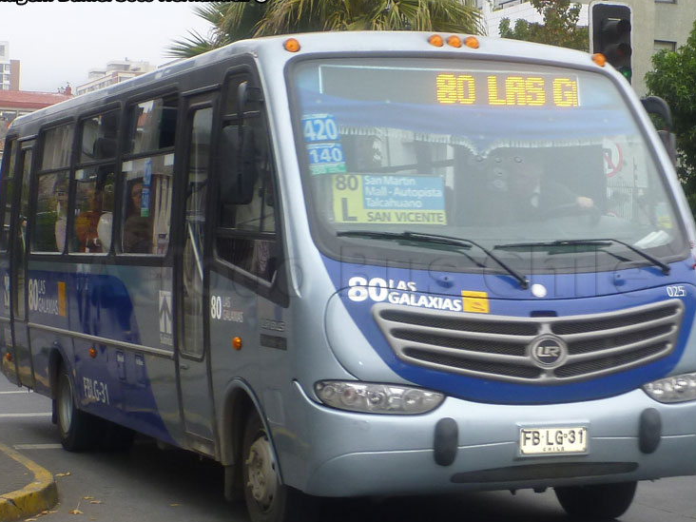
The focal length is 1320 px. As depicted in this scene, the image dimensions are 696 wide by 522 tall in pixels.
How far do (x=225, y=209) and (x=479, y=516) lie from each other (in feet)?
7.93

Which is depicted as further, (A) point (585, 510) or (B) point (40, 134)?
(B) point (40, 134)

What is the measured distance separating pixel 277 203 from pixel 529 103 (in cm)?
151

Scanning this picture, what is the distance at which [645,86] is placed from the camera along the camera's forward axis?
37679 mm

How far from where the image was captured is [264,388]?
22.0 ft

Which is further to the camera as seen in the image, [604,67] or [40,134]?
[40,134]

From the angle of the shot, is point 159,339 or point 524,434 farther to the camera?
point 159,339

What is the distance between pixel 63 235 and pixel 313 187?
4783 mm

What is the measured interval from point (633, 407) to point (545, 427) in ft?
1.59

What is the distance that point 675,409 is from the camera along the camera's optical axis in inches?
256

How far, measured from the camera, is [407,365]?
613 centimetres

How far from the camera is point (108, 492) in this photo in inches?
355

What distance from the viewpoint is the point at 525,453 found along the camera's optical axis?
6194 millimetres

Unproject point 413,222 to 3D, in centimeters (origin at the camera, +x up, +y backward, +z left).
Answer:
(19, -649, -32)

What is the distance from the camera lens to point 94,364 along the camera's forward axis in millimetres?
9862

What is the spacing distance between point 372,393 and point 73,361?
487 centimetres

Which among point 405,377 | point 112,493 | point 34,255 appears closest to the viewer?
point 405,377

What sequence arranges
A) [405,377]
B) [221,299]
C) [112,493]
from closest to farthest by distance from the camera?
[405,377] → [221,299] → [112,493]

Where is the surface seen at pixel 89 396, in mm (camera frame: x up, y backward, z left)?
(-1036, -10089, 1967)

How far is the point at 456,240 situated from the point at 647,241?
1053 millimetres

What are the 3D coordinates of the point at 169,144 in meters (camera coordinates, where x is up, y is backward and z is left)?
(0.74, -8.35, 1.12)

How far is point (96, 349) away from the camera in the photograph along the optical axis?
32.0ft

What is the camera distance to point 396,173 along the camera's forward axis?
21.7 ft
